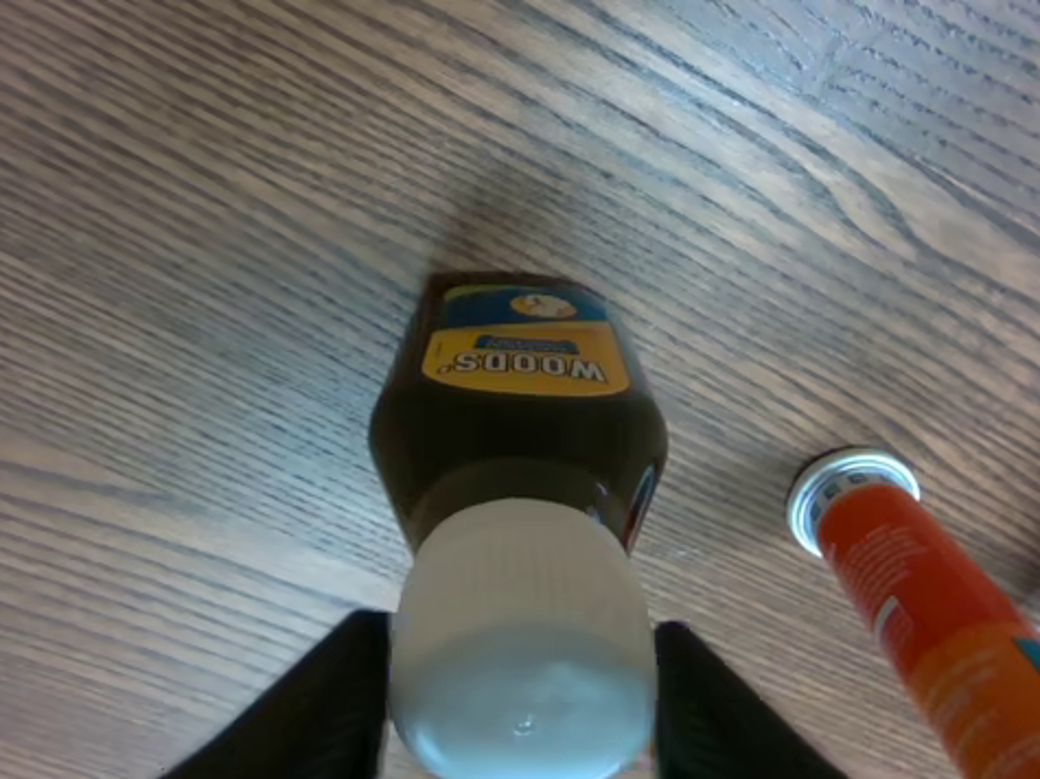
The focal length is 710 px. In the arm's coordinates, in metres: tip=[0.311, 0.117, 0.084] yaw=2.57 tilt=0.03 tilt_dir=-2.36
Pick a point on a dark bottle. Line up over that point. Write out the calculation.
Dark bottle: pixel (520, 416)
Where the gripper would land: (511, 647)
Error right in the picture ≈ 0.000 m
Error up in the picture ≈ 0.022 m
Picture right, in the arm's axes = (cos(yaw), sin(yaw)) = (cos(2.57), sin(2.57)) = (-0.841, 0.541)
Picture up, in the arm's axes = (-sin(yaw), cos(yaw)) = (-0.541, -0.841)
Move = error right * picture right + error up * picture up = 0.000 * (-0.841, 0.541) + 0.022 * (-0.541, -0.841) = (-0.012, -0.019) m
Target = tip + move = (0.311, 0.117) + (-0.012, -0.019) = (0.299, 0.098) m
Distance to move = sqrt((-0.012)^2 + (-0.019)^2) = 0.022 m
Lined up already (within 0.02 m)? 0.022 >= 0.02, so no
